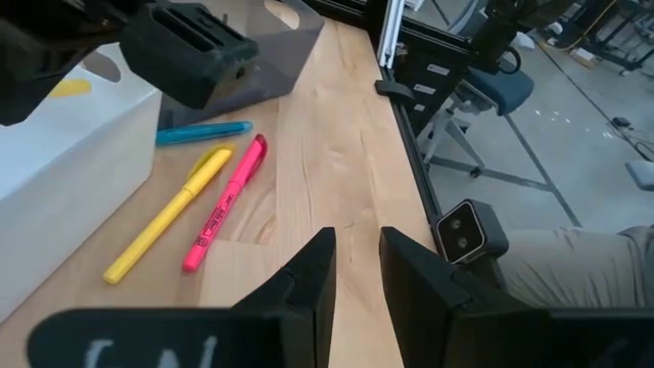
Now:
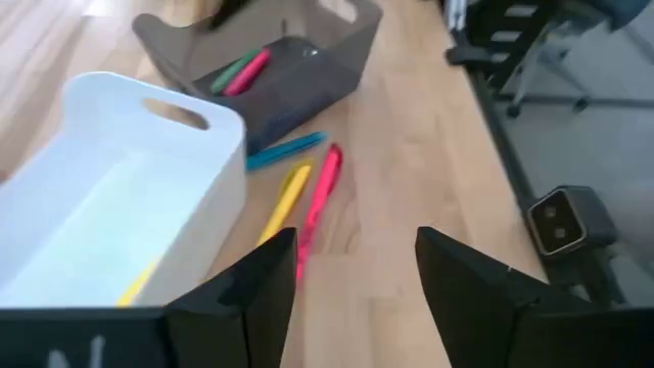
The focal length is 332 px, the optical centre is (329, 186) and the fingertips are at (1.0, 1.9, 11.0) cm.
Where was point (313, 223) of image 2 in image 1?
[225, 207]
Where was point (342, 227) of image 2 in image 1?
[256, 217]
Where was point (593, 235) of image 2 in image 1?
[490, 244]
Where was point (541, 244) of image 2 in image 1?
[445, 254]
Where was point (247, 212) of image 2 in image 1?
[150, 185]
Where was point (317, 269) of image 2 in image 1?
[222, 255]
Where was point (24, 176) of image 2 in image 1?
out of view
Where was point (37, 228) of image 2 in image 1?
out of view
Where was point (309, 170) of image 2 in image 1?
[228, 155]
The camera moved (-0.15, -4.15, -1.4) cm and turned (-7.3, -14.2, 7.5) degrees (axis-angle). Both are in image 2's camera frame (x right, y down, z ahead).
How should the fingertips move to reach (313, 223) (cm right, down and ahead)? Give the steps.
Same point in image 1: (225, 207)
Lens distortion: small
With the camera's turn undone = (225, 207) rotated by (7.3, 14.2, -7.5) degrees = (311, 172)
Disparity in y = 172 - 223 = -51 px
Pixels from centre = 172 - 186 = -14 px
Depth = (focal length × move down - pixels from centre × move ahead) / disparity = (332 × (-4.15) - (-14) × (-1.4)) / (-51) = (-1377.8 - 19.6) / (-51) = -1397.4 / (-51) = 27.4 cm
Right of the camera = (x - centre x) × depth / focal length = (313 - 329) × 27.4 / 332 = -1.3 cm
Down from the camera = (y - centre y) × depth / focal length = (223 - 186) × 27.4 / 332 = 3.1 cm
Offset = (right, down, depth) - fingertips = (-1.3, 3.1, 27.4) - (1.0, 1.9, 11.0) = (-2.3, 1.2, 16.4) cm
Would the fingertips close on that exact spot? no
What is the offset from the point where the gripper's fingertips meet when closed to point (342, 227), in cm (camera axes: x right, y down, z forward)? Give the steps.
Same point in image 1: (256, 217)
Lens distortion: small
With the camera's turn undone = (256, 217) rotated by (7.3, 14.2, -7.5) degrees = (341, 178)
Disparity in y = 178 - 227 = -49 px
Pixels from centre = 178 - 186 = -8 px
Depth = (focal length × move down - pixels from centre × move ahead) / disparity = (332 × (-4.15) - (-8) × (-1.4)) / (-49) = (-1377.8 - 11.2) / (-49) = -1389 / (-49) = 28.3 cm
Right of the camera = (x - centre x) × depth / focal length = (342 - 329) × 28.3 / 332 = 1.1 cm
Down from the camera = (y - centre y) × depth / focal length = (227 - 186) × 28.3 / 332 = 3.5 cm
Offset = (right, down, depth) - fingertips = (1.1, 3.5, 28.3) - (1.0, 1.9, 11.0) = (0.1, 1.6, 17.3) cm
Would the fingertips close on that exact spot? no
